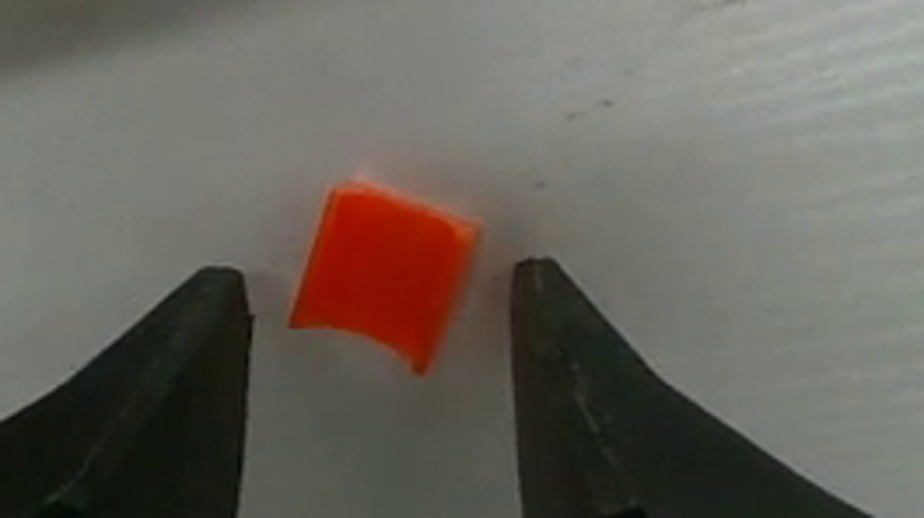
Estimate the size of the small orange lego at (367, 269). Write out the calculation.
True span ≈ 1.7 cm
Opposite edges: (313, 252), (456, 299)
Span in pixels = sqrt((456 - 313)^2 + (299 - 252)^2) = 151 px
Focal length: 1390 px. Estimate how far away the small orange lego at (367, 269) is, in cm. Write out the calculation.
Depth = focal length * true span / span in pixels = 1390 * 1.7 / 151 = 15.6 cm
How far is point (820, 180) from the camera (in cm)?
14.6
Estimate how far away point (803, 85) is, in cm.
14.6
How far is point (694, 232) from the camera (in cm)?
14.9
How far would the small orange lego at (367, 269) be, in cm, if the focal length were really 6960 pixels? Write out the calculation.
Depth = focal length * true span / span in pixels = 6960 * 1.7 / 151 = 78.4 cm
